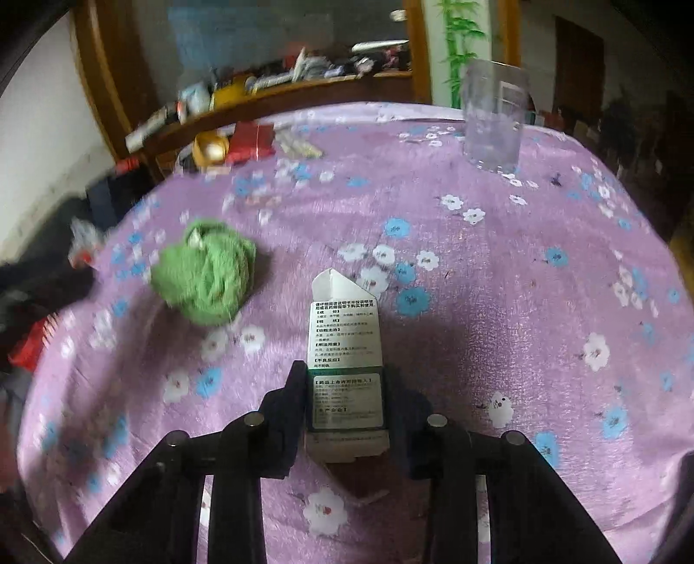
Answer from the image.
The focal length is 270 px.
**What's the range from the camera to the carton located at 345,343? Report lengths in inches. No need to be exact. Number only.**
5

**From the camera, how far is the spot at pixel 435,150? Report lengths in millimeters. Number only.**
318

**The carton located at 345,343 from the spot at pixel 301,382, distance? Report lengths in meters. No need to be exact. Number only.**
0.03

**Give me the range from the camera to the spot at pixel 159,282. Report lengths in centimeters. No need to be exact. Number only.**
16

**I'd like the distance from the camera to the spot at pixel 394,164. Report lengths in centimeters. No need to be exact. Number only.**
30

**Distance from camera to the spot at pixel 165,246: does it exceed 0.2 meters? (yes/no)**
Yes

